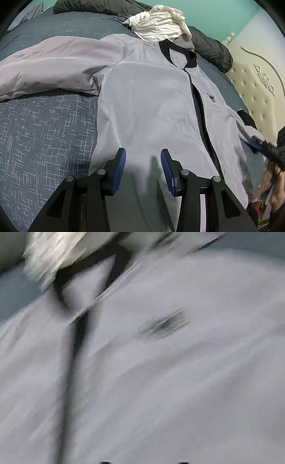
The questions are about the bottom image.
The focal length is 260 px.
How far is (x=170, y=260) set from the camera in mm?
317

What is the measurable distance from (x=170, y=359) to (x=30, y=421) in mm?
136

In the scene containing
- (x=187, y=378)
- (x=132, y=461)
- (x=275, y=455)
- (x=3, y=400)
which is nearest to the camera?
(x=275, y=455)

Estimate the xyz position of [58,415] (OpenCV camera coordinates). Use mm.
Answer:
(-72, 55, 204)

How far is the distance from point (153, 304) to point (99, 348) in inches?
2.76

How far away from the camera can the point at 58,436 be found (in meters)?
0.190

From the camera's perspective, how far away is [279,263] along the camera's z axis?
11.80 inches

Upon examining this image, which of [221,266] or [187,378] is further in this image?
[221,266]

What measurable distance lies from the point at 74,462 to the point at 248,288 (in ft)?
0.749

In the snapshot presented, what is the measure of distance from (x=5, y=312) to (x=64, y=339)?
18.6 centimetres

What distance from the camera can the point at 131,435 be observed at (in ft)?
0.581

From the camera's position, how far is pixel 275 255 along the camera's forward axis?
31.6 centimetres

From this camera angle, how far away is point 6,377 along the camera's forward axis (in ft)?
0.855

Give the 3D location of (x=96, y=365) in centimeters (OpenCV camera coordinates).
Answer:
(-4.1, 1.5, 22.3)

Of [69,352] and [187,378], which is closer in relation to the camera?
[187,378]

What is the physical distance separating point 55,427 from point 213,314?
16.9 cm

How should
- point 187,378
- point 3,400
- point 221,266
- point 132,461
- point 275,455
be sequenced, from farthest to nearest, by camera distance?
point 221,266 > point 3,400 > point 187,378 > point 132,461 > point 275,455

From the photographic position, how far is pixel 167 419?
0.178 m

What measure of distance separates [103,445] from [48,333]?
0.533ft

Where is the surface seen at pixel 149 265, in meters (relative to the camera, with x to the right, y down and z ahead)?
(0.009, -0.107, 0.317)

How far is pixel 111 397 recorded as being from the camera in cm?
19.4

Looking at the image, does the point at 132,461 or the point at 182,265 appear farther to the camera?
the point at 182,265

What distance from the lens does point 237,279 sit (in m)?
0.255
